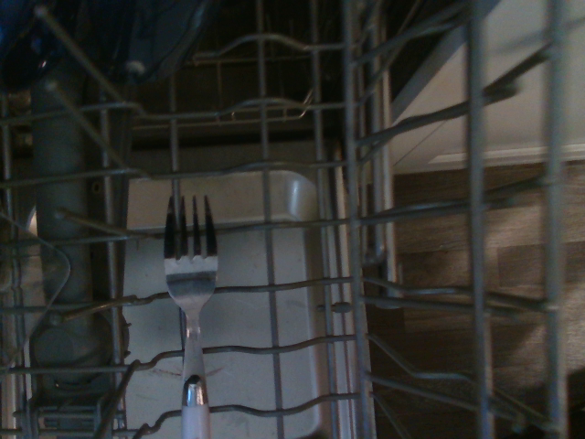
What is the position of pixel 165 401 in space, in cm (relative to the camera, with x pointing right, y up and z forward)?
(-15.8, -23.3, 69.1)

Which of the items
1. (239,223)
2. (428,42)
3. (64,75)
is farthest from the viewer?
(239,223)

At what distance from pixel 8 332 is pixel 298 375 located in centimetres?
47.3

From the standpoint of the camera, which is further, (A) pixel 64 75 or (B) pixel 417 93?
(B) pixel 417 93

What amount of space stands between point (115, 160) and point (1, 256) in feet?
0.27

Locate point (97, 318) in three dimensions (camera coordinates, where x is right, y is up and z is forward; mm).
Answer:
(-107, -57, 306)

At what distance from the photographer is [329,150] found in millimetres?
687

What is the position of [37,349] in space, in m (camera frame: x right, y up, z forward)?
(-0.137, -0.073, 0.300)

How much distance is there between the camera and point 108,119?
293 mm

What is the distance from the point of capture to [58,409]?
0.29 metres

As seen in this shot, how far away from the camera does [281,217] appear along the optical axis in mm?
705

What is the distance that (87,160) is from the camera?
30.7cm

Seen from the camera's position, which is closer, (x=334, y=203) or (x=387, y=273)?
(x=387, y=273)

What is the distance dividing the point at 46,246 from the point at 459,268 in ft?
2.59

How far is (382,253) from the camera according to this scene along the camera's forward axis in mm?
345

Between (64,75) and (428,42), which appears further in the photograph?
(428,42)

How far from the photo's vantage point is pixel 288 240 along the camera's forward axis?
0.72 metres

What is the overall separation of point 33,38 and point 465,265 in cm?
85.9

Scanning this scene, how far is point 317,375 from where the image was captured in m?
0.71

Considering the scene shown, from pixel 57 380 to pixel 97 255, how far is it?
73 millimetres

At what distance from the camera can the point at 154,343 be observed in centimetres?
70.5

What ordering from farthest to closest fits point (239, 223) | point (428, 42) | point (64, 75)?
point (239, 223)
point (428, 42)
point (64, 75)

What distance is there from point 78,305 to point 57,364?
1.35 inches
